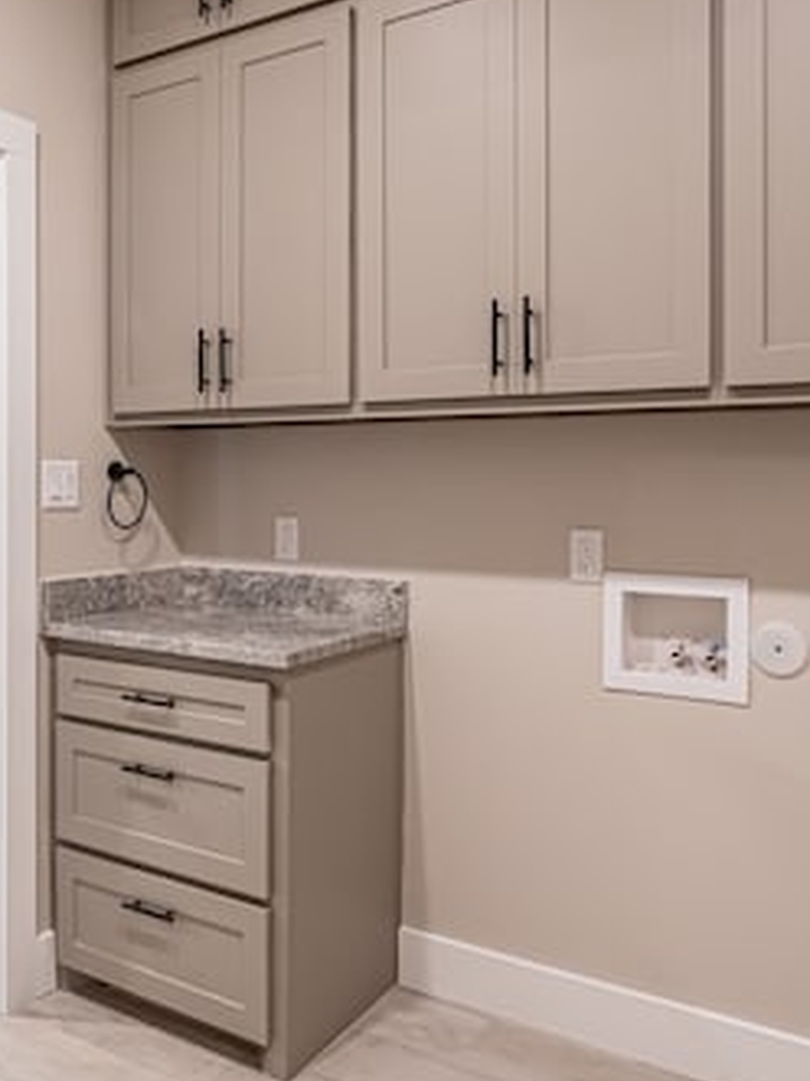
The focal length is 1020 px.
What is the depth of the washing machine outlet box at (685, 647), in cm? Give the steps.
Opposite edges: (601, 638), (750, 638)
Real size ≈ 33.2 cm
Size in pixels = 750 − 601 = 149 px
Distance from the camera = focal length × real size ÷ size in pixels = 1020 × 33.2 ÷ 149 = 227.3 cm
